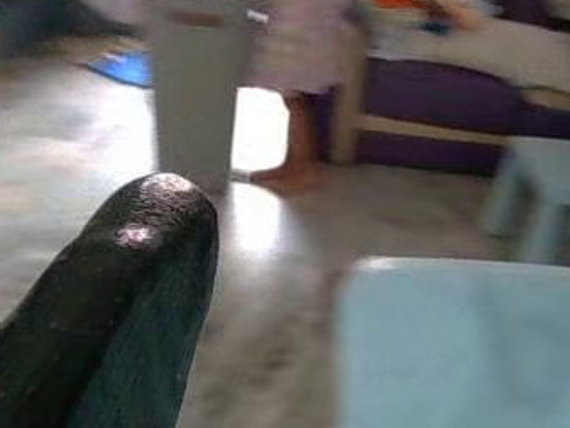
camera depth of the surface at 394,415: 22.6 inches
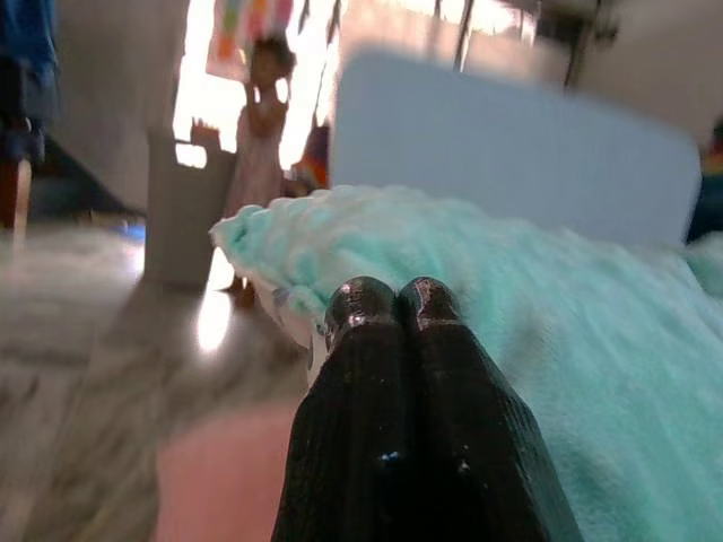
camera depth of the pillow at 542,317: 4.9 inches
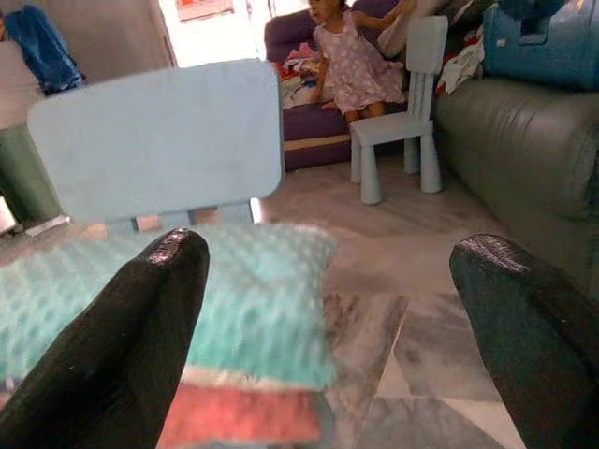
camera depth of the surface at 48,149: 22.2 inches
